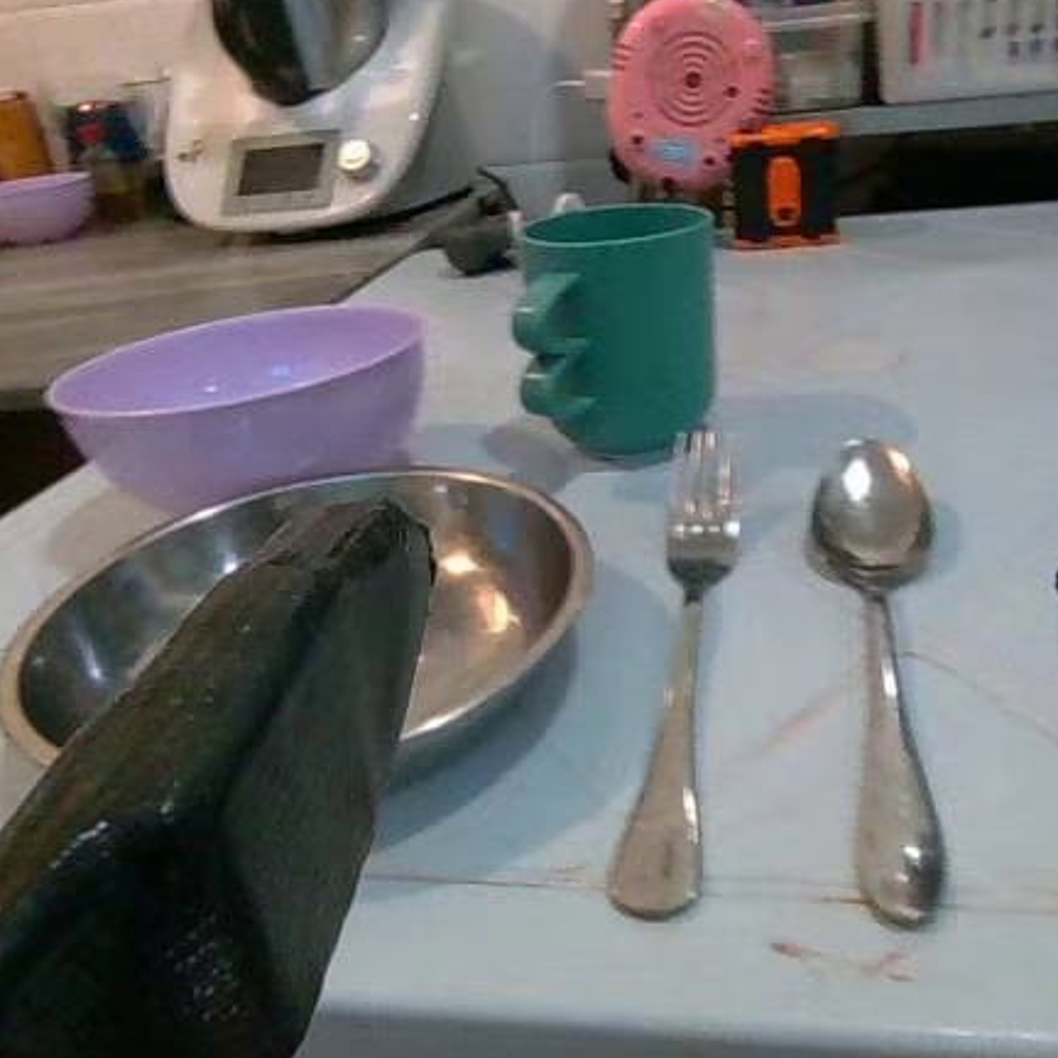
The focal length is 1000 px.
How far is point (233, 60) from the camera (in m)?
0.94
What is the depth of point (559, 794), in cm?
24.9
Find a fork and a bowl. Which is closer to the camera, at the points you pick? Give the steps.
Fork: pixel (657, 865), depth ≈ 22.4 cm
Bowl: pixel (216, 412), depth ≈ 33.2 cm
Comparison: 22.4 < 33.2
Answer: fork
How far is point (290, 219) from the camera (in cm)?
92.9
